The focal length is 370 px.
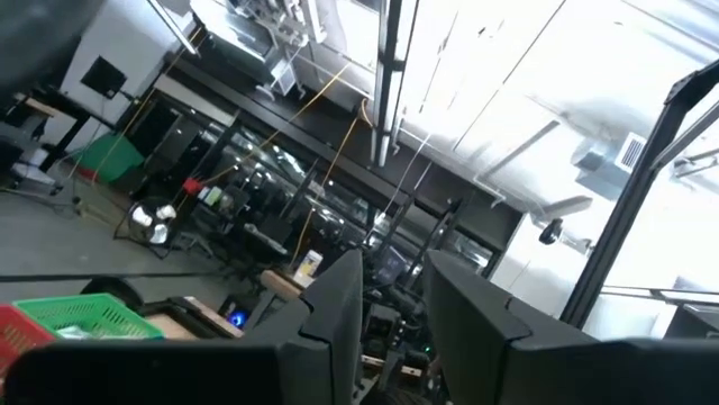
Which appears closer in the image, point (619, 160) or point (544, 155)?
point (619, 160)

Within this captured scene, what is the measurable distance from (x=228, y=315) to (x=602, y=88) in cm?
308.9

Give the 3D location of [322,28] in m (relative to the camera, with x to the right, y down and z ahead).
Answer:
(-0.402, -1.830, 3.745)

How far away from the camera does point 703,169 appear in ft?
8.770

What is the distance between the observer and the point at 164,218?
393.5 cm

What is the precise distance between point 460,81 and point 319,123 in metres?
2.184

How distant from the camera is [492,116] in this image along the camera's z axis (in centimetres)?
357.0

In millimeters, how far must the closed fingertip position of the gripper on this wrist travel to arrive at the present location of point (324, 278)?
32

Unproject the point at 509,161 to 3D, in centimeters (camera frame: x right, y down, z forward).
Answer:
(164.6, -49.7, 405.2)

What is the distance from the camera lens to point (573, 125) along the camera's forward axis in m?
3.000

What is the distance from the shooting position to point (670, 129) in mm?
760

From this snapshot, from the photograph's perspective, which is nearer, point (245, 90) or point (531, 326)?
point (531, 326)

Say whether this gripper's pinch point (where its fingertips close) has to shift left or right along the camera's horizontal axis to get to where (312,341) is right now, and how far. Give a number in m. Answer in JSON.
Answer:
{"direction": "left", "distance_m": 0.018}

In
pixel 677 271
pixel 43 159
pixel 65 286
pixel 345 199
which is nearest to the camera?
pixel 65 286

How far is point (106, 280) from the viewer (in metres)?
0.638

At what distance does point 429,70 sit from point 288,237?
7.918ft

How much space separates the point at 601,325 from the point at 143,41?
596.8cm

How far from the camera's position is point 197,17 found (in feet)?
14.223

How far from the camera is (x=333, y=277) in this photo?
8.5 centimetres

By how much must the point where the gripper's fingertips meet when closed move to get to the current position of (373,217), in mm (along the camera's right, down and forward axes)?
(142, 134, 4678)

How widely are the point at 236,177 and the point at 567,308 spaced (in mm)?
4581

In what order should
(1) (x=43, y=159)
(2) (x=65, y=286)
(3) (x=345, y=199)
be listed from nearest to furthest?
1. (2) (x=65, y=286)
2. (1) (x=43, y=159)
3. (3) (x=345, y=199)

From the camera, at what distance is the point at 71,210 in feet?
11.672

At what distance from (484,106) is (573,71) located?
0.926 m

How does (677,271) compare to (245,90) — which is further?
(245,90)

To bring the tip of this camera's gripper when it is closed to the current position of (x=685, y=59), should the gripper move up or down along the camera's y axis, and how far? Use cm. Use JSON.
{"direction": "up", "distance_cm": 87.4}

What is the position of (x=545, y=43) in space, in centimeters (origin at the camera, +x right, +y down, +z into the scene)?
(128.1, -113.4, 251.9)
